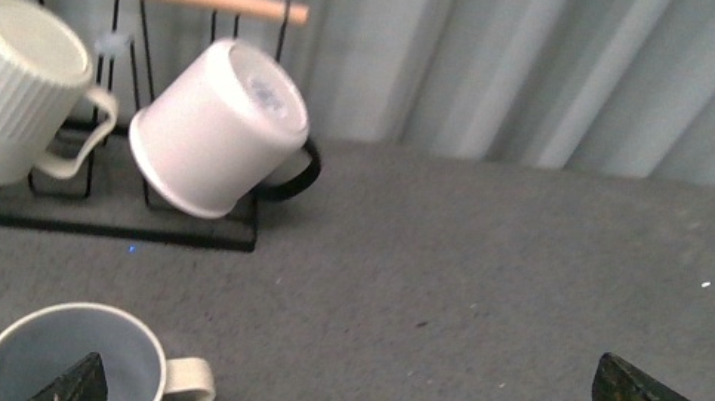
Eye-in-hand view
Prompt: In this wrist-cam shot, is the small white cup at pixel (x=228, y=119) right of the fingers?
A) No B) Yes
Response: A

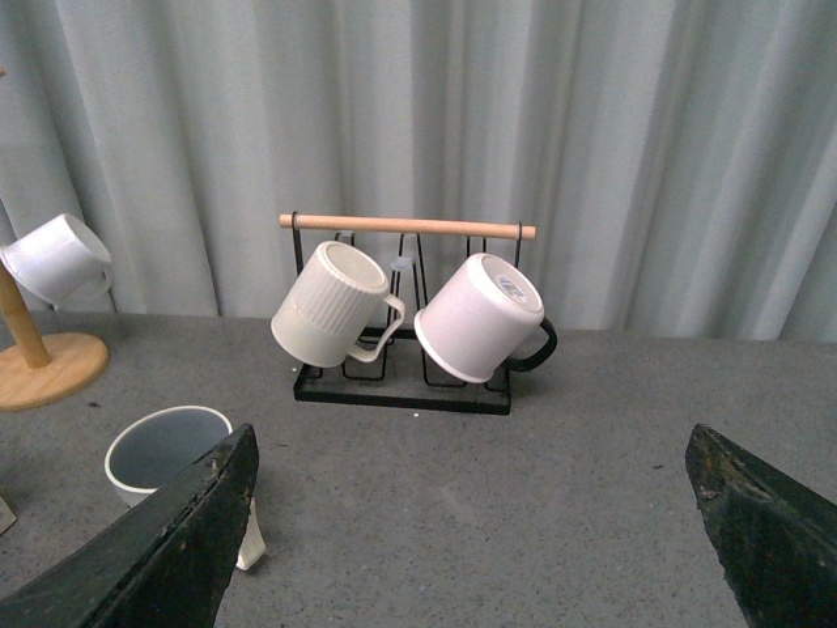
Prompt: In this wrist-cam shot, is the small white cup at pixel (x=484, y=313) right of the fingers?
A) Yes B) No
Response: A

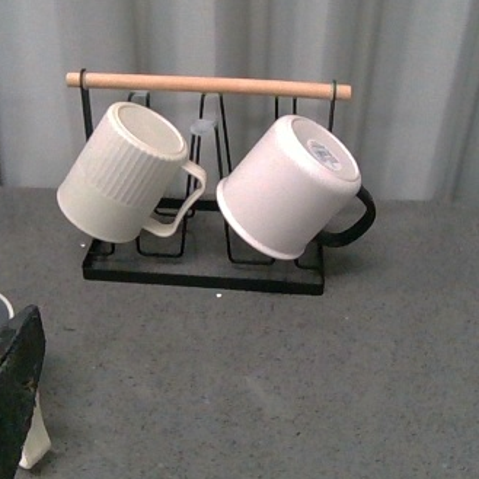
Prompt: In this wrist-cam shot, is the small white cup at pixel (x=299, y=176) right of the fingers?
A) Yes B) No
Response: A

